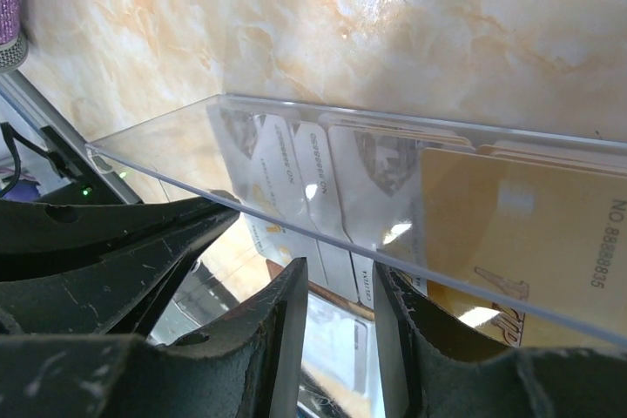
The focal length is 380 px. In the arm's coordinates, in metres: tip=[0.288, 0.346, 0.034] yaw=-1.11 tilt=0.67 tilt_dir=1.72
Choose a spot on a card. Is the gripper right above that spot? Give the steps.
Card: pixel (538, 230)
Spot straight below the gripper: (347, 256)
Gap right in the image ≈ 0.060 m
Gap up in the image ≈ 0.040 m
Image right, in the arm's axes = (cos(yaw), sin(yaw)) = (cos(-1.11), sin(-1.11)) = (0.445, -0.896)
Image up, in the arm's axes = (-sin(yaw), cos(yaw)) = (0.896, 0.445)
Move = gap right × image right + gap up × image up = 0.060 × (0.445, -0.896) + 0.040 × (0.896, 0.445) = (0.063, -0.036) m
New position = tip + move = (0.288, 0.346) + (0.063, -0.036) = (0.351, 0.310) m
Distance to move = √(0.063² + (-0.036)²) = 0.073 m
Lined up (within 0.02 m)? 0.073 ≥ 0.02, so no
